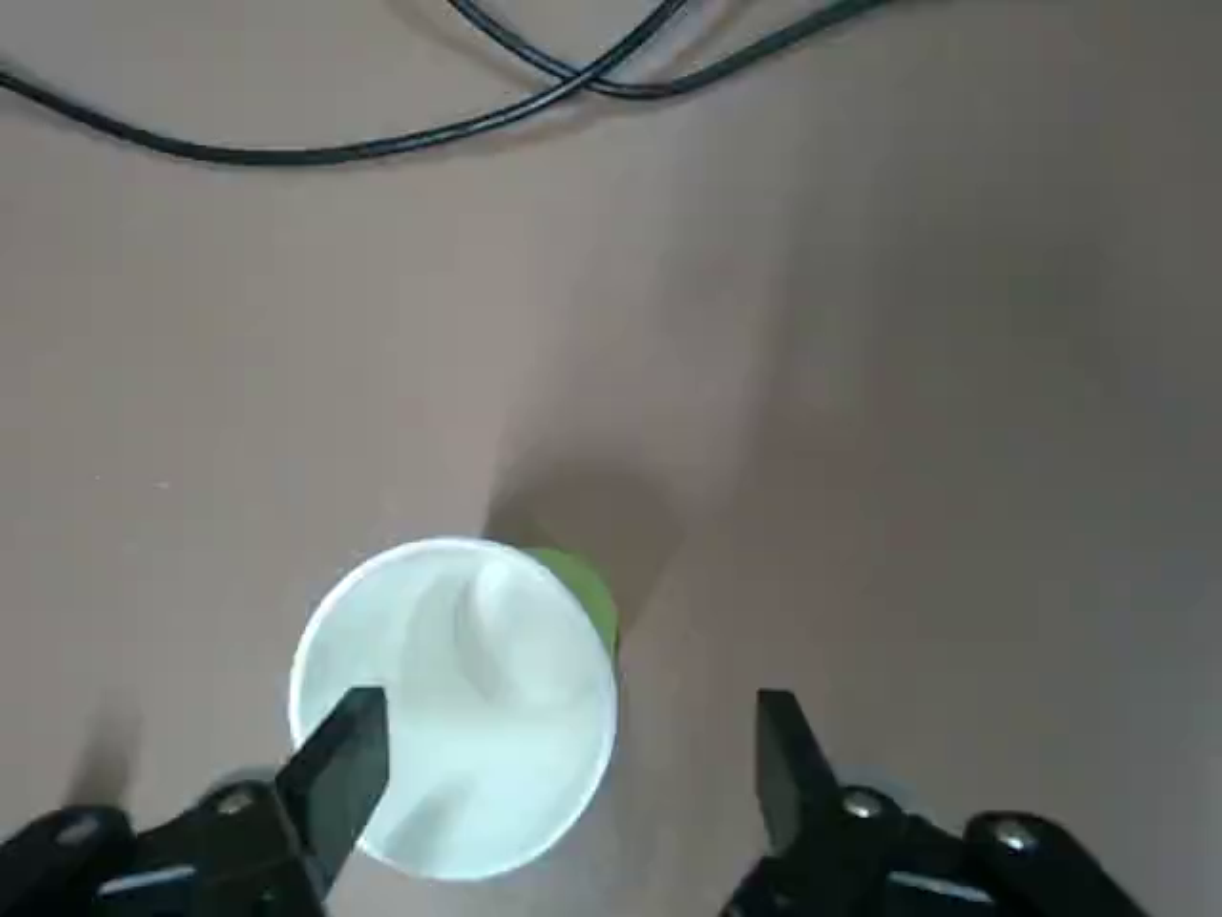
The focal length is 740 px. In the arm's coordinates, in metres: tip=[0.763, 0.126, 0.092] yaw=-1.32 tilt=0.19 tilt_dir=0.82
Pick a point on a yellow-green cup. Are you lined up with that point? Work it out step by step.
Yellow-green cup: at (459, 707)
Where the gripper would land: (615, 643)
Error right in the image: about -0.047 m
Error up in the image: about -0.019 m
Image right, in the arm's axes = (cos(yaw), sin(yaw)) = (cos(-1.32), sin(-1.32)) = (0.248, -0.969)
Image up, in the arm's axes = (-sin(yaw), cos(yaw)) = (0.969, 0.248)
Move = error right * image right + error up * image up = -0.047 * (0.248, -0.969) + (-0.019) * (0.969, 0.248) = (-0.030, 0.041) m
Goal = tip + move = (0.763, 0.126) + (-0.030, 0.041) = (0.733, 0.167) m
Length of the move = sqrt((-0.030)^2 + 0.041^2) = 0.051 m
Lined up (within 0.02 m)? 0.051 >= 0.02, so no
